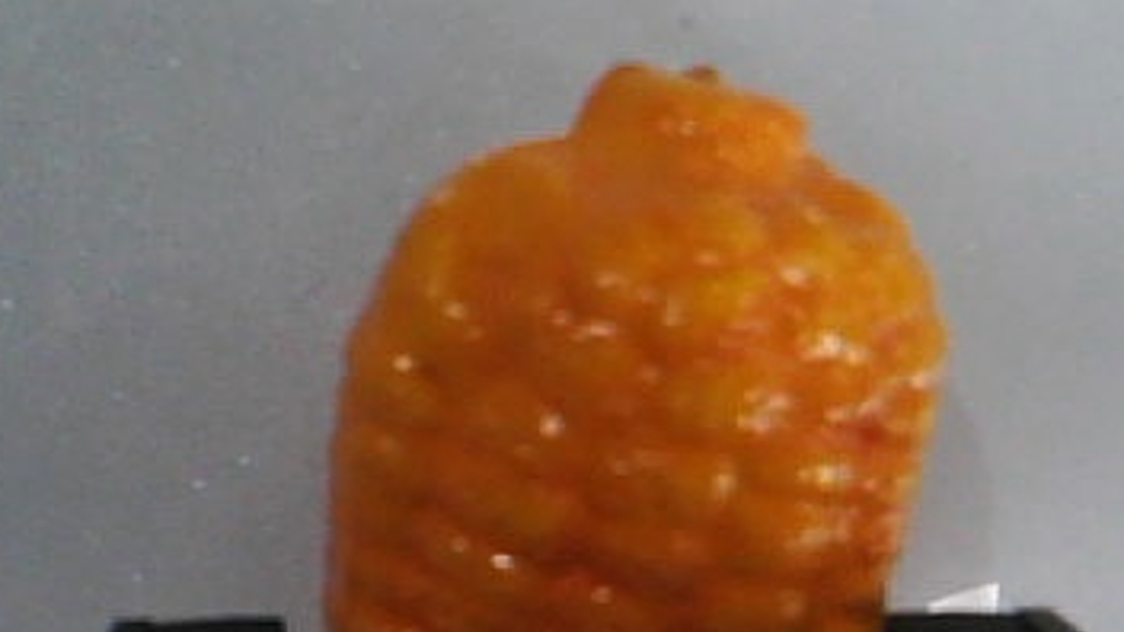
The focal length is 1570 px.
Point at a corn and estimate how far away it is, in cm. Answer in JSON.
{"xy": [646, 349], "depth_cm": 9.4}
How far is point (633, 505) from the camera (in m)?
0.095
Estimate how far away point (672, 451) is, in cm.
9.4
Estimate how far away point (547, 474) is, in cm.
9.5
